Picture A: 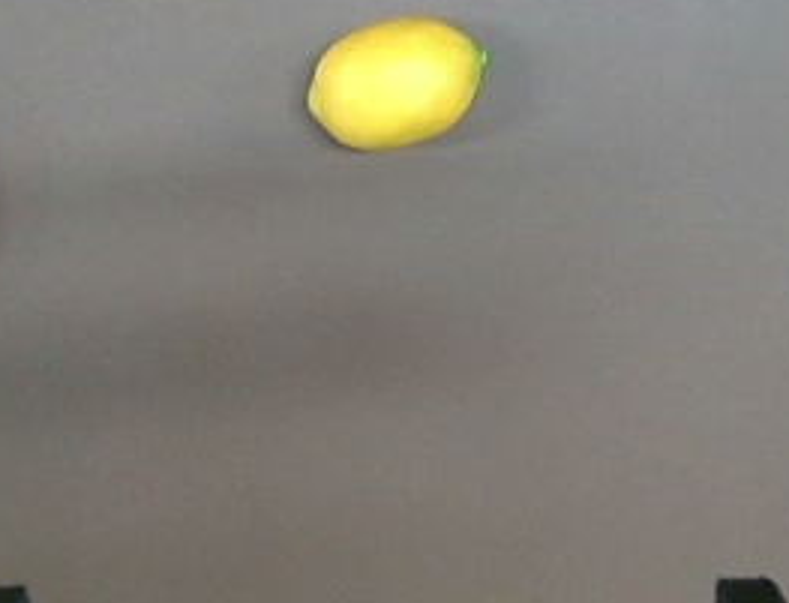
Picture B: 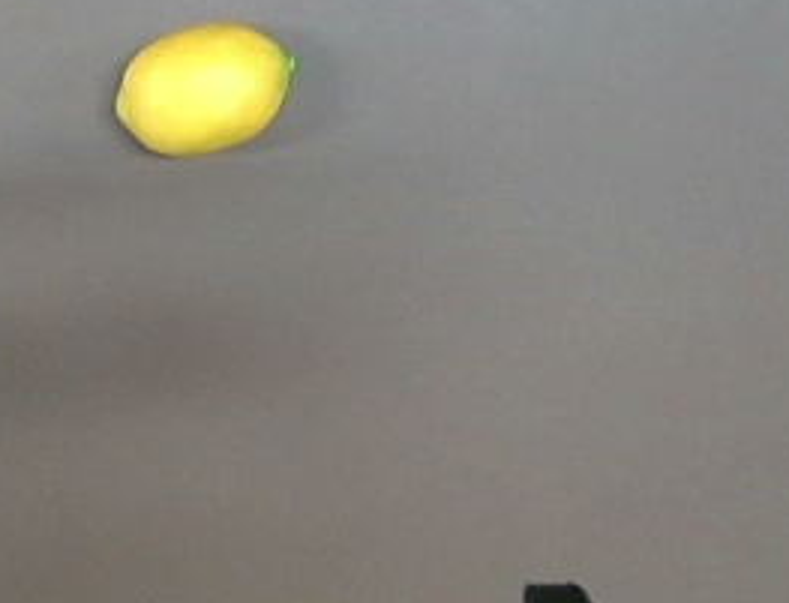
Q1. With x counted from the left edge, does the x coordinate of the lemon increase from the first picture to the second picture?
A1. No.

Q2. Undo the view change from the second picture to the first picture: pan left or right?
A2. Right.

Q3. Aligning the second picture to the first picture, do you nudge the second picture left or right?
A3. Right.

